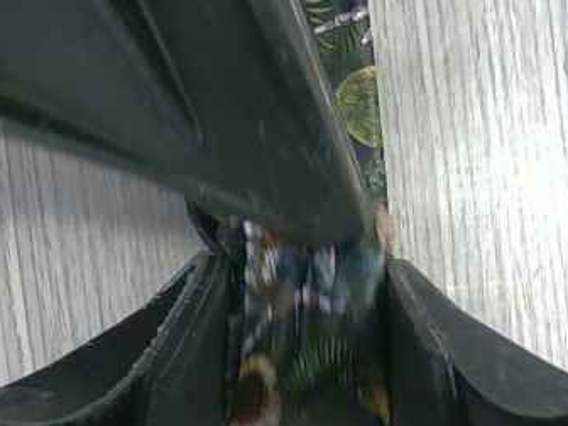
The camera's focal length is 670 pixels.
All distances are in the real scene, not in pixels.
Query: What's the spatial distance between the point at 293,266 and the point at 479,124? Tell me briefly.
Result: Somewhere around 5.4 centimetres.
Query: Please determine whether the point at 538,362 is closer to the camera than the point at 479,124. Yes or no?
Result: yes
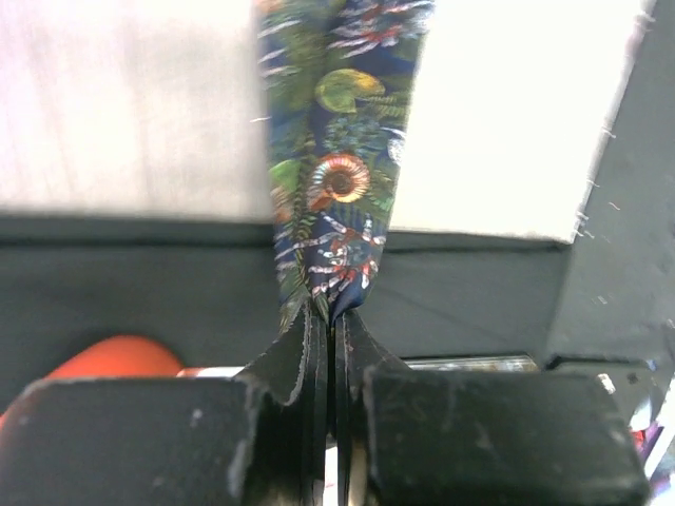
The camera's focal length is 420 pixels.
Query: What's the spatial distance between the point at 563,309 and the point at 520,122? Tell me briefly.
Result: Somewhere around 11.9 centimetres.
